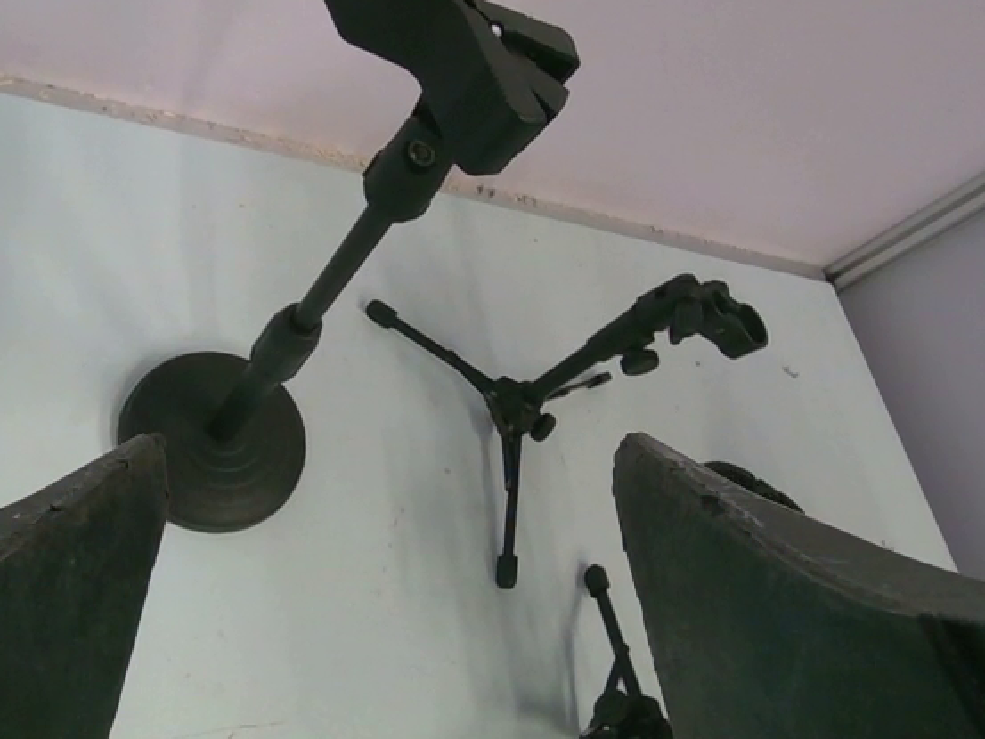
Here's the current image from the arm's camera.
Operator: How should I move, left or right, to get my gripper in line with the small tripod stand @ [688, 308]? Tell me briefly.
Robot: Horizontally, the small tripod stand @ [688, 308] is offset from the gripper to the right.
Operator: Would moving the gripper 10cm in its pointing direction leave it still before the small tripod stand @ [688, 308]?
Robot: Yep.
